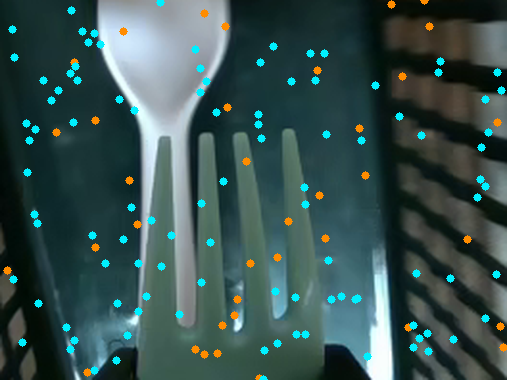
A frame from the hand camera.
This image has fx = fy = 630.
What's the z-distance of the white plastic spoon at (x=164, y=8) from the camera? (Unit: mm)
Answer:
154 millimetres or so.
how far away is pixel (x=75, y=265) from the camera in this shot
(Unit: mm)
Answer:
About 175 millimetres.
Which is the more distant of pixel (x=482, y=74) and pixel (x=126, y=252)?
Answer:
My answer is pixel (x=126, y=252).
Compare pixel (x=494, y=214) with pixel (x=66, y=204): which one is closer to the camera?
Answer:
Closer: pixel (x=494, y=214)
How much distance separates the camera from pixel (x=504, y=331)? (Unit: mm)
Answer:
124 millimetres.
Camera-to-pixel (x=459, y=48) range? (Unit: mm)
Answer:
Around 122 millimetres.
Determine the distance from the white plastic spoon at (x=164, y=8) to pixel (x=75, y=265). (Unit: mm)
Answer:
Just about 76 millimetres.
